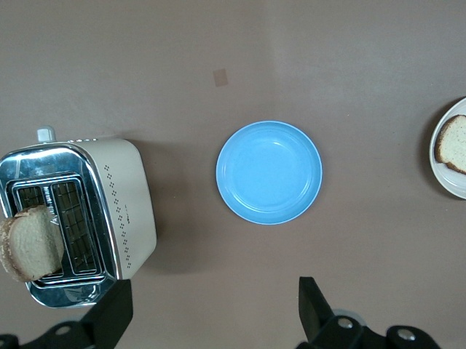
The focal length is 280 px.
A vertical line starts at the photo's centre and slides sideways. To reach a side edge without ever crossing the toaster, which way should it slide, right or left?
Right.
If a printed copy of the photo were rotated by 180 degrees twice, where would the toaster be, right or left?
Left.
